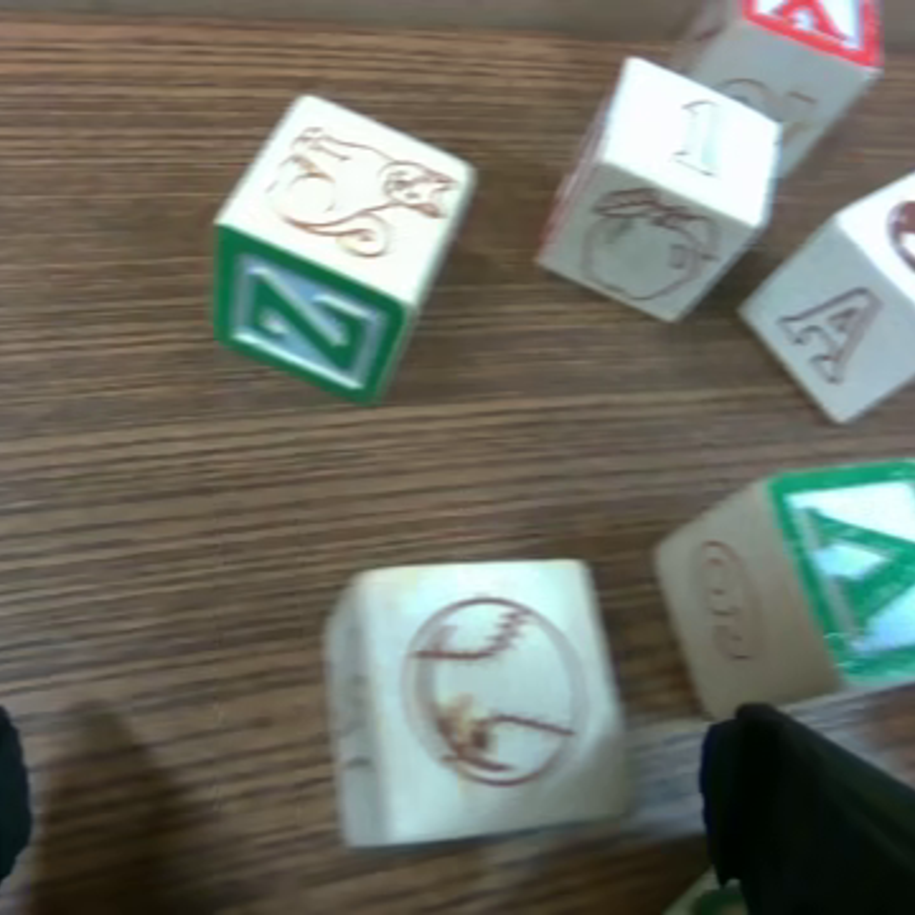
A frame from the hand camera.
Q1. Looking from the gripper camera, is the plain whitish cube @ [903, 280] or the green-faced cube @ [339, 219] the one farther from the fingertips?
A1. The plain whitish cube

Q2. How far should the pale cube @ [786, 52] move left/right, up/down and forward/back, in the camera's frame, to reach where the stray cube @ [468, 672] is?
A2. Left by 7.1 cm, then down by 10.6 cm, then back by 6.7 cm

